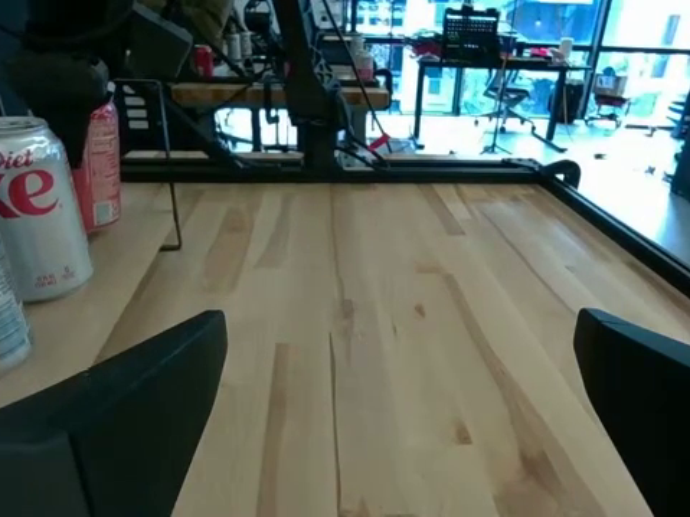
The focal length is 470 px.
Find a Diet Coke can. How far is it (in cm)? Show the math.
Pixel: (23, 164)
Endpoints: (4, 119), (67, 292)
Size in pixels = √((67 - 4)² + (292 - 119)²) = 184 px
True size ≈ 12.3 cm
Depth = focal length · true size / size in pixels = 470 · 12.3 / 184 = 31.4 cm
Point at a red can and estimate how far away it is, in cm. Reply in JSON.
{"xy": [97, 177], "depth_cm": 39.9}
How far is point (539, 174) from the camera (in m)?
0.808
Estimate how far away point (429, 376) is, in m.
0.356
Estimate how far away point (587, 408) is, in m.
0.333
